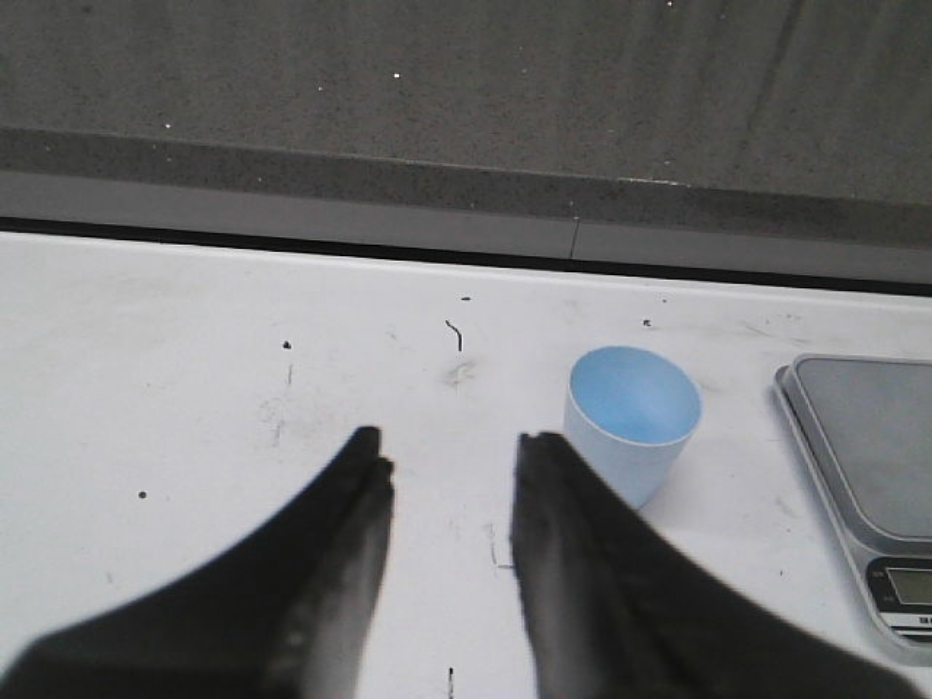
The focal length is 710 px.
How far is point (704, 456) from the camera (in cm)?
47.7
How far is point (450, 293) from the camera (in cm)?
58.2
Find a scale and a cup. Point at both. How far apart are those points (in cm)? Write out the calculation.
Scale: at (859, 411), depth ≈ 46.6 cm
Cup: at (632, 411), depth ≈ 45.1 cm
Gap in the image plane ≈ 15.0 cm
Depth gap = 46.6 - 45.1 = 1.5 cm
Distance = √(gap in the image plane² + depth gap²) = √(15.0² + 1.5²) = 15.1 cm
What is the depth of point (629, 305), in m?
0.590
